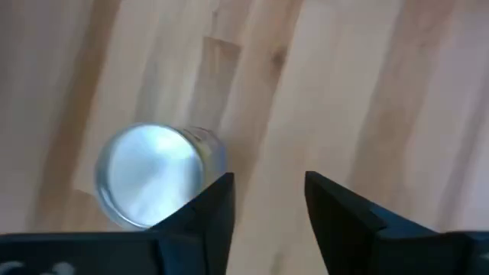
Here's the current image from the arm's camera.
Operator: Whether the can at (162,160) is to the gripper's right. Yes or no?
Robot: No
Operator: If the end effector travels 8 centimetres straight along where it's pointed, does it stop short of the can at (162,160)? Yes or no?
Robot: No
